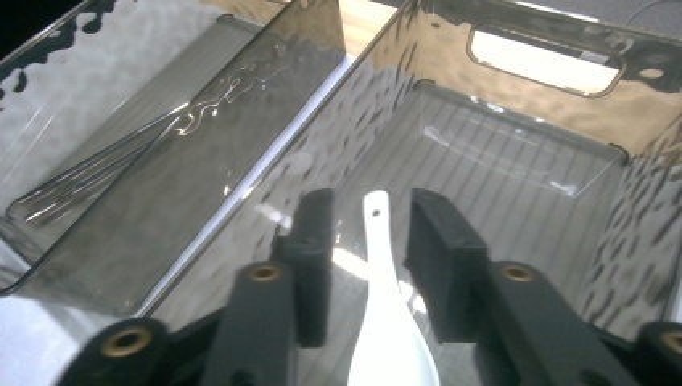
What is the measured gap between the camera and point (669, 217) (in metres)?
0.140

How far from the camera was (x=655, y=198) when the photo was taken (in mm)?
160

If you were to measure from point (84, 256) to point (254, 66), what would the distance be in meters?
0.134

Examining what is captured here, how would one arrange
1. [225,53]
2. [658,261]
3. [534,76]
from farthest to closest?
[225,53] > [534,76] > [658,261]

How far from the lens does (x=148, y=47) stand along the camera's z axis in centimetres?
30.1

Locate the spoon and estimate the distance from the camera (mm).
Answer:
(386, 322), 175 mm

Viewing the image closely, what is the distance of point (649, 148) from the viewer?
19.7 cm

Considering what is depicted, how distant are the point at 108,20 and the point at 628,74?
347mm

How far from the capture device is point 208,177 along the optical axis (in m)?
0.214

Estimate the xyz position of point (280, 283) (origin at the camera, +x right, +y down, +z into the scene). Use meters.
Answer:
(-0.012, 0.017, 0.067)

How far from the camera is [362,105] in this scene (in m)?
0.211

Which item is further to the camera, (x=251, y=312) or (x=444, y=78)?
(x=444, y=78)

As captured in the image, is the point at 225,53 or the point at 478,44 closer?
the point at 478,44

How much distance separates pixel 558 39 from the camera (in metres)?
0.192

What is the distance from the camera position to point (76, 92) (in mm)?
267

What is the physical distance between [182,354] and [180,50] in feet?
1.094

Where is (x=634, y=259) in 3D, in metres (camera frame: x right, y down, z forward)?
(0.126, 0.029, 0.149)

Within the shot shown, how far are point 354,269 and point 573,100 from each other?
0.557 ft
